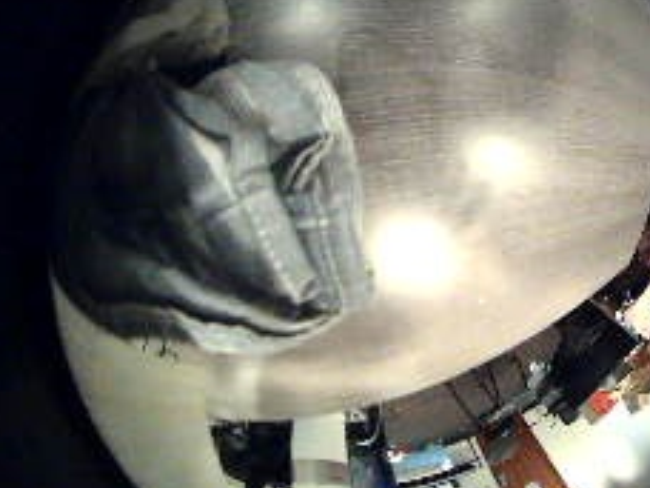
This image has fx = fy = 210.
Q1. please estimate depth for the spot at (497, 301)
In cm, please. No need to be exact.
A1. 13cm.

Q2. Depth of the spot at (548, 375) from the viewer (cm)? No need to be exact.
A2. 129cm.

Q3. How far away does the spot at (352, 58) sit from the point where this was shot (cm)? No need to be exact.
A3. 9cm.

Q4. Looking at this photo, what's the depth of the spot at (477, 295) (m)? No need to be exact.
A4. 0.13m.

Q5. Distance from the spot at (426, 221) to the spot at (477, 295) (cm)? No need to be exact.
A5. 8cm.

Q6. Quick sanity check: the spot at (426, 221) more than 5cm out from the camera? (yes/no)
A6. Yes.

